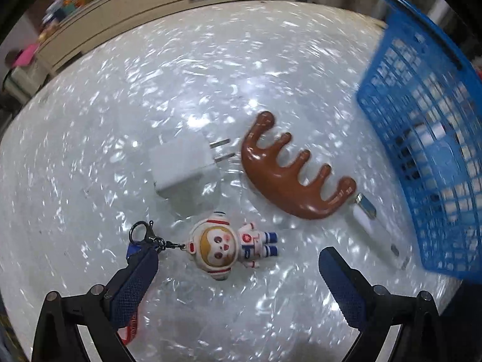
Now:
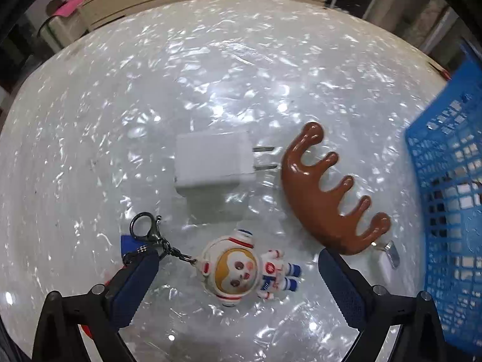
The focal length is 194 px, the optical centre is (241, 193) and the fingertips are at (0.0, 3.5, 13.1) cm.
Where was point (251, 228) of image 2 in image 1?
[224, 209]
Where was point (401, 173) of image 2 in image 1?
[359, 131]
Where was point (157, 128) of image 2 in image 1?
[133, 149]
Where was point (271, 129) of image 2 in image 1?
[227, 125]
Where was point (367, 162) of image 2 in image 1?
[322, 130]
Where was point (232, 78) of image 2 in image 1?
[186, 91]
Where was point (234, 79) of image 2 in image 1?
[188, 91]
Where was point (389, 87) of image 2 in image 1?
[334, 58]
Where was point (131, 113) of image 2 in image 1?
[109, 142]
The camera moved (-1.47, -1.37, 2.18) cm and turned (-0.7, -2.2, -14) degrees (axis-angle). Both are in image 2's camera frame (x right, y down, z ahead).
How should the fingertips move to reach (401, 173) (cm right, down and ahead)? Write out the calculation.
In image 1: (359, 131)
Lens distortion: too large to triangulate
Depth by eye ≈ 14.1 cm
Right of the camera ≈ 15.8 cm
Down from the camera ≈ -2.0 cm
Offset = (right, down, depth) - fingertips = (15.8, -2.0, 14.1) - (0.0, 3.5, 13.1) = (15.8, -5.5, 1.0) cm
Would closing now pinch that exact spot? no
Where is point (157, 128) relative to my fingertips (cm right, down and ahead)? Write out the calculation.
In image 1: (133, 149)
Lens distortion: too large to triangulate
Depth by eye ≈ 14.0 cm
Right of the camera ≈ -6.8 cm
Down from the camera ≈ -5.2 cm
Offset = (right, down, depth) - fingertips = (-6.8, -5.2, 14.0) - (0.0, 3.5, 13.1) = (-6.8, -8.7, 0.9) cm
Would closing now pinch that exact spot? no
